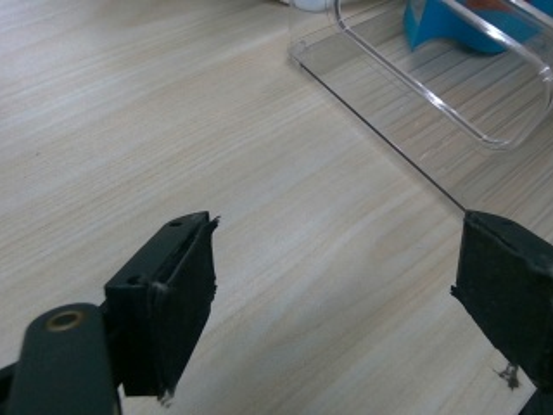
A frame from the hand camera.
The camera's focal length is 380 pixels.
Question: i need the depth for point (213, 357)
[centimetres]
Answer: 11.9 centimeters

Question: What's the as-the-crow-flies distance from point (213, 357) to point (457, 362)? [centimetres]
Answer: 7.9 centimeters

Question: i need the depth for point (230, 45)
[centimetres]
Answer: 20.0 centimeters

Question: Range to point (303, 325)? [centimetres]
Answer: 12.5 centimeters

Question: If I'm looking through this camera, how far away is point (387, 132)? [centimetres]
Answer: 17.0 centimeters

